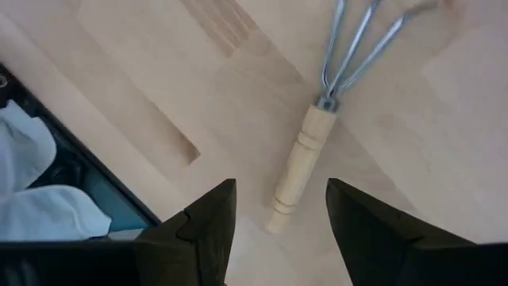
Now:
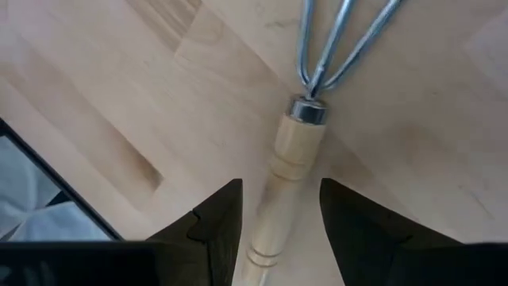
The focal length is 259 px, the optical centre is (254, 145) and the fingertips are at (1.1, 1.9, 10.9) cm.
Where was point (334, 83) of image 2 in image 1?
[346, 87]
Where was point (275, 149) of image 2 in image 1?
[305, 129]
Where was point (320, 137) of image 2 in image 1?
[333, 122]
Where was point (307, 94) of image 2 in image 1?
[327, 94]
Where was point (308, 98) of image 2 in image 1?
[328, 96]
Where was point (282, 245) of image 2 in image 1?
[299, 198]
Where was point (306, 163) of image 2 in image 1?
[322, 139]
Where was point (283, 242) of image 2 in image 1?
[300, 196]
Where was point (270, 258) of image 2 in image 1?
[290, 207]
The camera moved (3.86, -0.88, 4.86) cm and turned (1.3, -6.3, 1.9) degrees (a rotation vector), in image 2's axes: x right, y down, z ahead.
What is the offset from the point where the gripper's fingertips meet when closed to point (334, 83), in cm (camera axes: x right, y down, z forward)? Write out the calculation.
Match in image 1: (346, 87)
Lens distortion: small
Without the rotation = (346, 87) rotated by (-1.3, 6.3, -1.9) degrees = (377, 87)
Shift in x = 377 - 334 = 43 px
Pixels from centre = 377 - 254 = 123 px
Depth = (focal length · move right - pixels from centre · move ahead) / shift = (259 · 3.86 - 123 · 4.86) / 43 = (999.74 - 597.78) / 43 = 401.96 / 43 = 9.3 cm
Right of the camera = (x - centre x) · depth / focal length = (334 - 254) · 9.3 / 259 = 2.9 cm
Down from the camera = (y - centre y) · depth / focal length = (83 - 145) · 9.3 / 259 = -2.2 cm
Offset = (right, down, depth) - fingertips = (2.9, -2.2, 9.3) - (1.1, 1.9, 10.9) = (1.8, -4.1, -1.6) cm
Is that point where the fingertips would close? no
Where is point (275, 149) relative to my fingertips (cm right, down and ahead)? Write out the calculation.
Match in image 1: (305, 129)
Lens distortion: small
Without the rotation = (305, 129) rotated by (-1.3, 6.3, -1.9) degrees = (335, 132)
Shift in x = 335 - 275 = 60 px
Pixels from centre = 335 - 254 = 81 px
Depth = (focal length · move right - pixels from centre · move ahead) / shift = (259 · 3.86 - 81 · 4.86) / 60 = (999.74 - 393.66) / 60 = 606.08 / 60 = 10.1 cm
Right of the camera = (x - centre x) · depth / focal length = (275 - 254) · 10.1 / 259 = 0.8 cm
Down from the camera = (y - centre y) · depth / focal length = (149 - 145) · 10.1 / 259 = 0.2 cm
Offset = (right, down, depth) - fingertips = (0.8, 0.2, 10.1) - (1.1, 1.9, 10.9) = (-0.3, -1.7, -0.8) cm
Is that point where the fingertips would close? no
